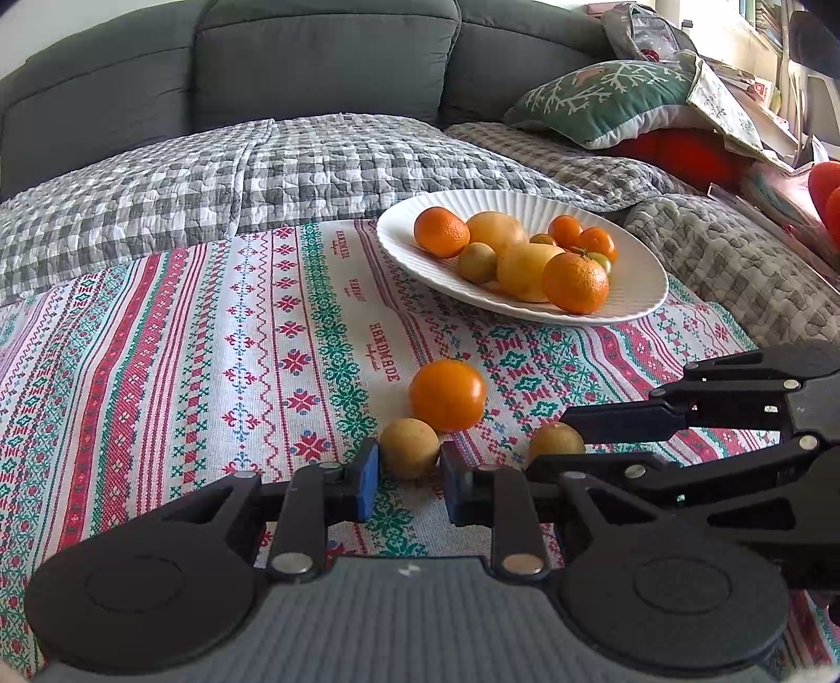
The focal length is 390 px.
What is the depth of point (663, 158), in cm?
47.6
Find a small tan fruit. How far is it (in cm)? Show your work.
Pixel: (409, 447)
Edges: (409, 417), (409, 481)
Span in pixels = 481 - 417 = 64 px
True span ≈ 2.6 cm
Distance from the camera = focal length · true span / span in pixels = 390 · 2.6 / 64 = 15.8 cm
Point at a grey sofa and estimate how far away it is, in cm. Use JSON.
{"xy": [315, 57], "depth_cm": 61.8}
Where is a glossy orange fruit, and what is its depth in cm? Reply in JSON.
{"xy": [448, 394], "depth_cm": 17.0}
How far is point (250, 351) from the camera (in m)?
0.214
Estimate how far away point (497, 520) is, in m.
0.079
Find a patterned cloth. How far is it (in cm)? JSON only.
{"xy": [158, 368], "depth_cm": 19.3}
